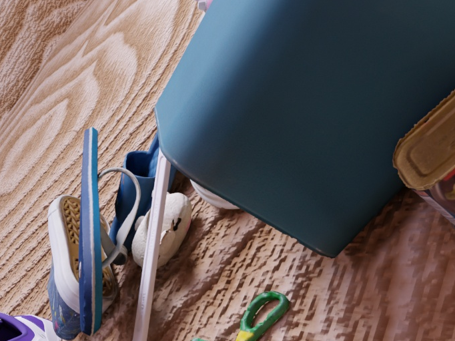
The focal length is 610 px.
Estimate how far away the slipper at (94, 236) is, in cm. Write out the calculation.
Edges: (95, 128), (88, 335)
Physical size parallel to the image plane ≈ 22.2 cm
Apparent size = sqrt((95 - 88)^2 + (335 - 128)^2) = 207 px
Distance from the camera = focal length * physical size / apparent size = 610 * 22.2 / 207 = 65.4 cm
